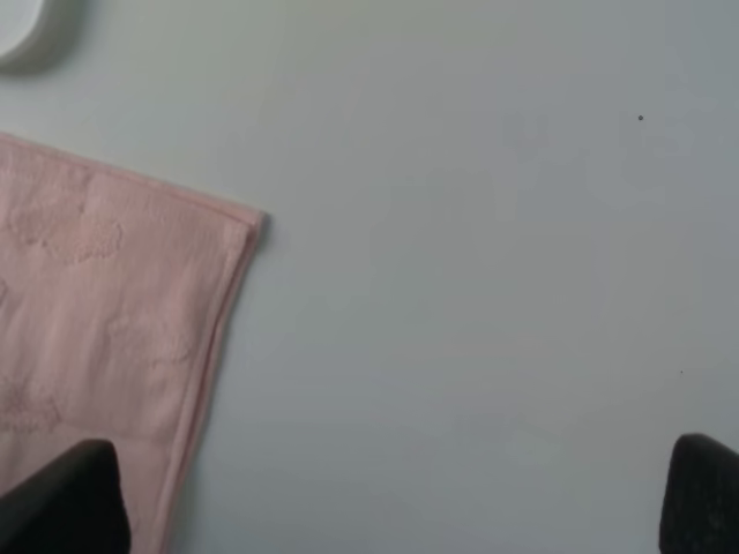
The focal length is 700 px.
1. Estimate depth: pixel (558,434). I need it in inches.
15 in
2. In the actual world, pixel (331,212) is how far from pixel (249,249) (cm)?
5 cm
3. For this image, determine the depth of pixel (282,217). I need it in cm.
36 cm
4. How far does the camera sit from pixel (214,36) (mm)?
355 mm
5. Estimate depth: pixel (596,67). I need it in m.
0.39 m
